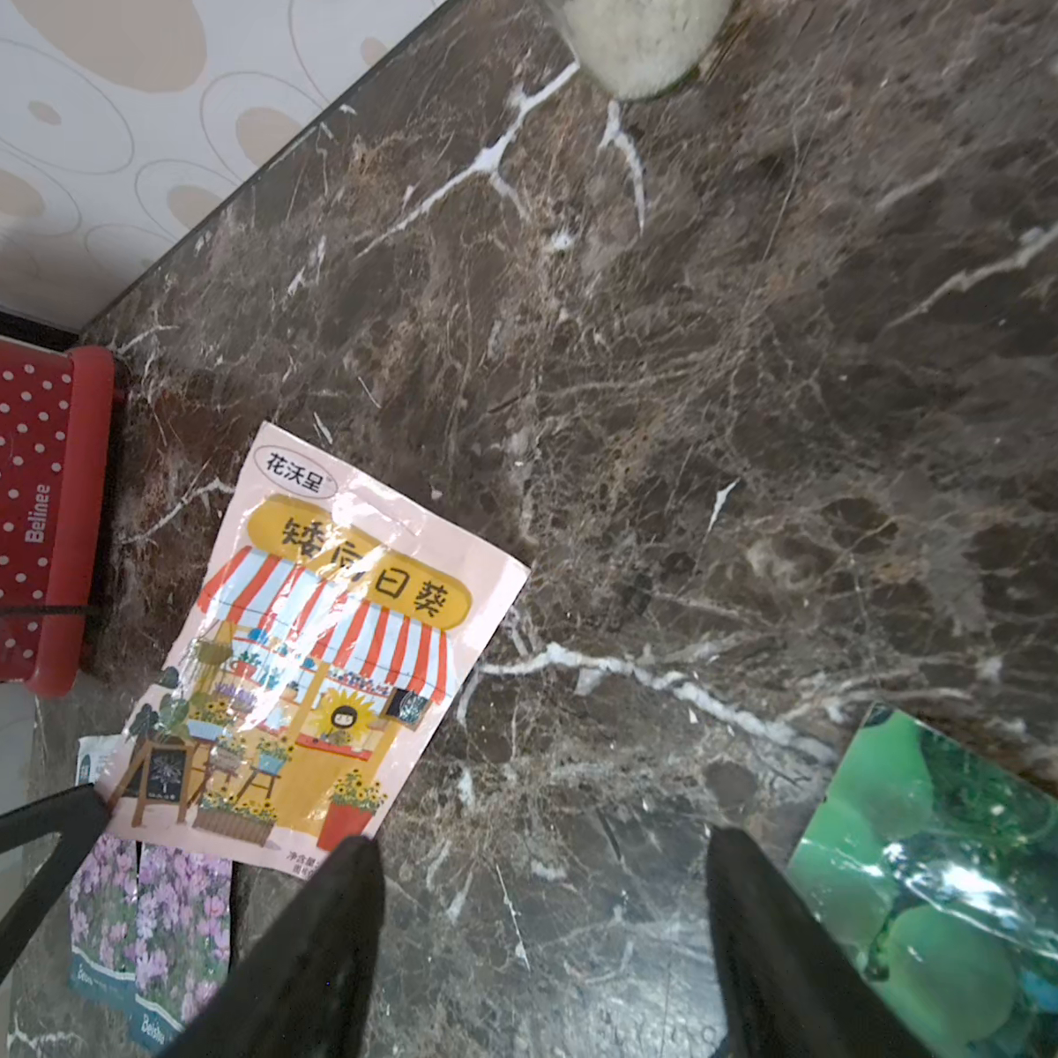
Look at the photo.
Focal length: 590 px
<question>Looking at the gripper camera image, is the pink-orange shopfront seed packet at (353, 600) narrower than 200 millimetres?</question>
<answer>yes</answer>
<question>If the pink-orange shopfront seed packet at (353, 600) were pushed to the glossy green gourd-print seed packet at (971, 890), would it move closer to the viewer or farther from the viewer?</question>
<answer>closer</answer>
<question>In the photo, is the pink-orange shopfront seed packet at (353, 600) right or left of the glossy green gourd-print seed packet at (971, 890)?</question>
<answer>left</answer>
<question>As seen in the frame, should the pink-orange shopfront seed packet at (353, 600) be carried up or down to reach the glossy green gourd-print seed packet at (971, 890)?</question>
<answer>down</answer>
